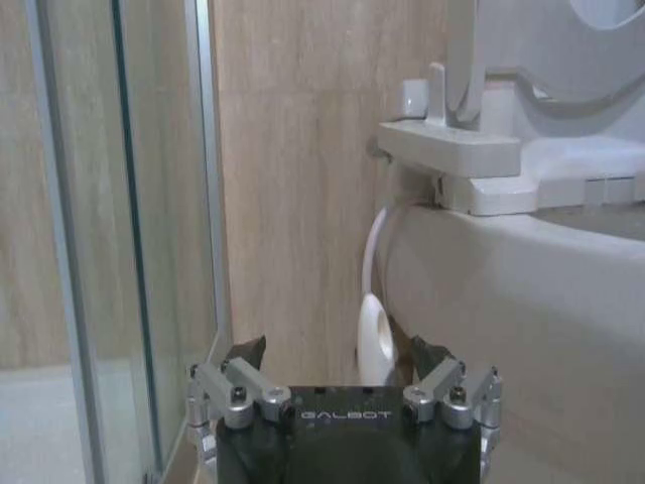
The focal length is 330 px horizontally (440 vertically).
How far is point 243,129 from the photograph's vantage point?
0.712 m

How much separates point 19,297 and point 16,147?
0.232 m

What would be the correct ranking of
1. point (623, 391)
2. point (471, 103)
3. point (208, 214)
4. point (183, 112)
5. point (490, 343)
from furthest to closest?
1. point (208, 214)
2. point (183, 112)
3. point (471, 103)
4. point (490, 343)
5. point (623, 391)

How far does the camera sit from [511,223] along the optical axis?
0.394m

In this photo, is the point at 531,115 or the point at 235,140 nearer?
the point at 531,115

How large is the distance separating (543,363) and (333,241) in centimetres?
46.4

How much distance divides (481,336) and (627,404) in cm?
15.2

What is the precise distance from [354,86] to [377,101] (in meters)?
0.059

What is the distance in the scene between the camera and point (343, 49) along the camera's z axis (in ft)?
2.408

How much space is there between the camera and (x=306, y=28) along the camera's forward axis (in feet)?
2.367

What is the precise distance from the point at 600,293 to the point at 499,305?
105 millimetres

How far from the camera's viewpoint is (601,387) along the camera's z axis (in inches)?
11.61

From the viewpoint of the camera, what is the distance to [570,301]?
0.317m

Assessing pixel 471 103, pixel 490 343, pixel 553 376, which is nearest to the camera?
pixel 553 376

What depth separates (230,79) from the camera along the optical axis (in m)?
0.705

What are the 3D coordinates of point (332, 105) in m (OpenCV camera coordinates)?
(0.018, -0.231, 0.732)

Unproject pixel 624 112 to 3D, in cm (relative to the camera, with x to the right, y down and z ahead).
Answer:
(46.4, -15.1, 50.1)

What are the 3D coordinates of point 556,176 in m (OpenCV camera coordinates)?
(0.330, -0.070, 0.459)

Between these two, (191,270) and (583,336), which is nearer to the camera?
(583,336)

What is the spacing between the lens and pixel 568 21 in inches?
16.92

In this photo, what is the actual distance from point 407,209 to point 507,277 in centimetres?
20.9

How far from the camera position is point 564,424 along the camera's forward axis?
0.324 m

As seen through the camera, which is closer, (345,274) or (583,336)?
(583,336)
